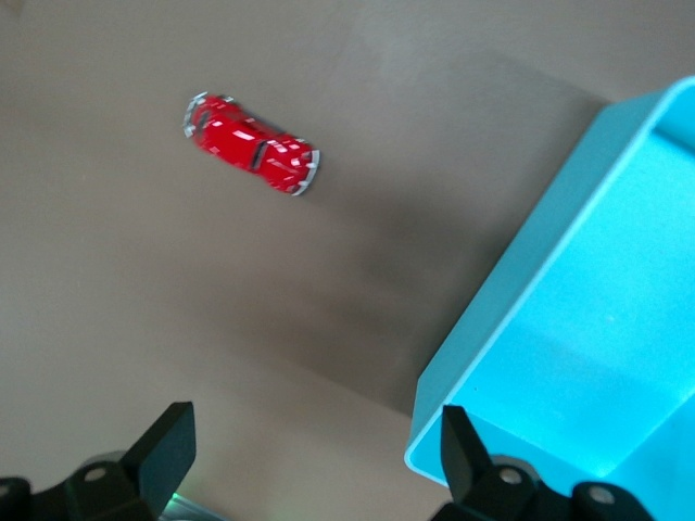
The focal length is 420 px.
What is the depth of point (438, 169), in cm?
35.2
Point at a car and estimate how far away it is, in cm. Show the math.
Location: (223, 129)
Edges: (188, 108), (314, 175)
Size in pixels = sqrt((314 - 188)^2 + (175 - 108)^2) = 143 px
Real size: about 12.6 cm
Depth = focal length * real size / size in pixels = 420 * 12.6 / 143 = 37.0 cm
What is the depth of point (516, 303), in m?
0.280
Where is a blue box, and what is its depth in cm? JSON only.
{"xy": [566, 360], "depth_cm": 39.2}
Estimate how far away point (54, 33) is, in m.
0.357
